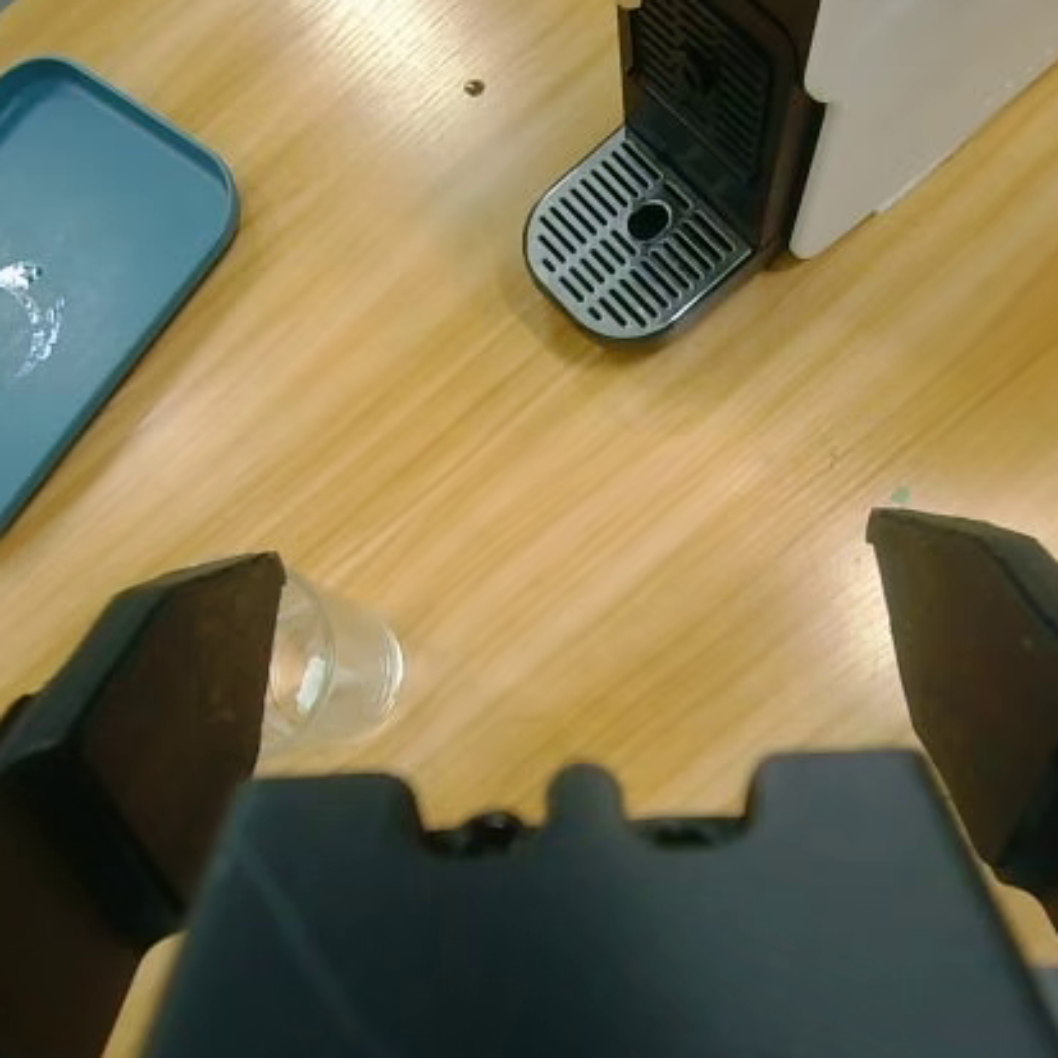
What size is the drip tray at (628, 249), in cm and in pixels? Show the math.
Actual size ≈ 8.2 cm
Edge pixels: (559, 180), (690, 311)
Apparent size = √((690 − 559)² + (311 − 180)²) = 185 px
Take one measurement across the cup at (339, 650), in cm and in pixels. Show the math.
Actual size ≈ 5.8 cm
Edge pixels: (324, 741), (348, 599)
Apparent size = √((348 − 324)² + (741 − 599)²) = 144 px
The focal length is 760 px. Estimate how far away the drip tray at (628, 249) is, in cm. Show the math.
Depth = focal length × actual size ÷ apparent size = 760 × 8.2 ÷ 185 = 33.7 cm
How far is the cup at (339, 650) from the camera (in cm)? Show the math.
Depth = focal length × actual size ÷ apparent size = 760 × 5.8 ÷ 144 = 30.6 cm
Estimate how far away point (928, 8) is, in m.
0.228
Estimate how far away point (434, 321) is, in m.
0.353
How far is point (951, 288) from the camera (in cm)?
33.2
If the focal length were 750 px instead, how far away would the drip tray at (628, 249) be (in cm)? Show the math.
Depth = focal length × actual size ÷ apparent size = 750 × 8.2 ÷ 185 = 33.2 cm
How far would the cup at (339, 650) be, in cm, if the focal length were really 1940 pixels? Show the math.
Depth = focal length × actual size ÷ apparent size = 1940 × 5.8 ÷ 144 = 78.1 cm
